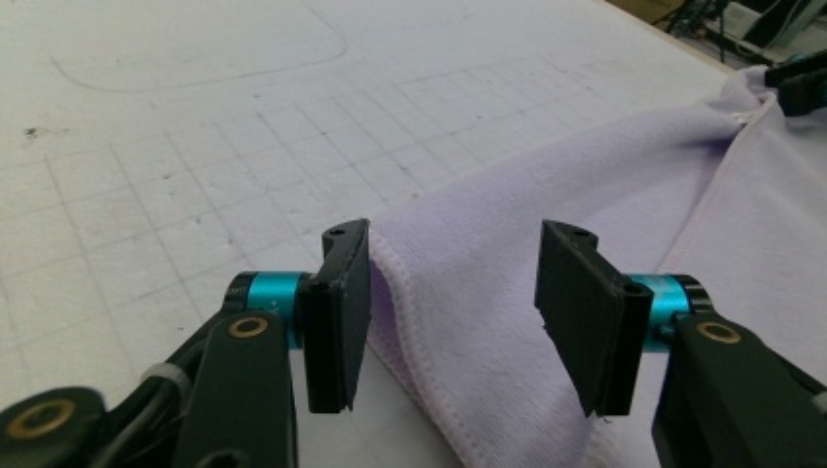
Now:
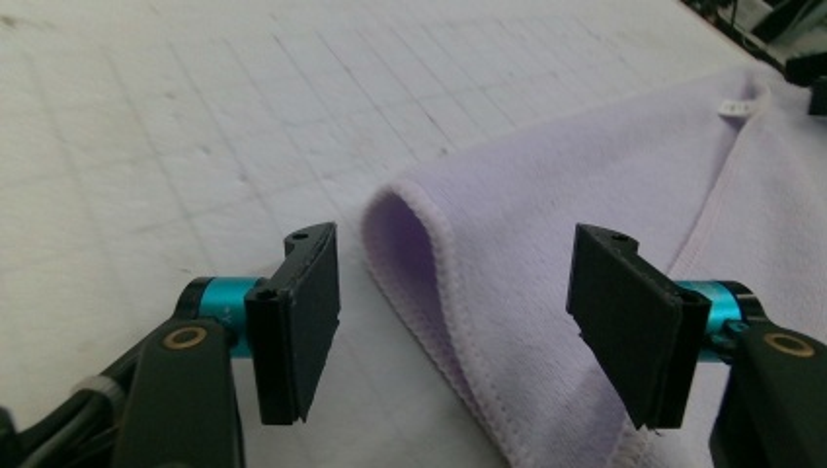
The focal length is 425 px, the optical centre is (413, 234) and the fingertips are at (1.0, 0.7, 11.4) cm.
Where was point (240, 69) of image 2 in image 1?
[227, 146]
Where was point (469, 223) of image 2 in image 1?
[429, 269]
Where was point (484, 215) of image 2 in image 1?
[447, 259]
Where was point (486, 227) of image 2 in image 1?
[449, 270]
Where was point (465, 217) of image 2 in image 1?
[425, 263]
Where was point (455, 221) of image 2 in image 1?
[414, 268]
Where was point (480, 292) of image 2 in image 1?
[441, 329]
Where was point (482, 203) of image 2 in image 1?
[446, 246]
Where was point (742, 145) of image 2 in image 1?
[732, 156]
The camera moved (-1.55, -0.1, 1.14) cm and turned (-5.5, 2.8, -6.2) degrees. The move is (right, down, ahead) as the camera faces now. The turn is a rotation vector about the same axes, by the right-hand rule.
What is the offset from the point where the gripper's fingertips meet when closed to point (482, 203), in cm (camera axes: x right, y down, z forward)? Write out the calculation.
In image 1: (446, 246)
Lens distortion: small
Corrected for the turn = (446, 246) rotated by (5.5, -2.8, 6.2) degrees = (426, 208)
Parallax in x = 426 − 482 = -56 px
Pixels from centre = 426 − 413 = 13 px
Depth = (focal length × move right − pixels from centre × move ahead) ÷ parallax = (425 × (-1.55) − 13 × 1.14) ÷ (-56) = (-658.75 − 14.82) ÷ (-56) = -673.57 ÷ (-56) = 12.0 cm
Right of the camera = (x − centre x) × depth ÷ focal length = (482 − 413) × 12.0 ÷ 425 = 1.9 cm
Down from the camera = (y − centre y) × depth ÷ focal length = (203 − 234) × 12.0 ÷ 425 = -0.9 cm
From the fingertips = (right, down, depth) − fingertips = (1.9, -0.9, 12.0) − (1.0, 0.7, 11.4) = (0.9, -1.6, 0.6) cm
Between the fingers? maybe
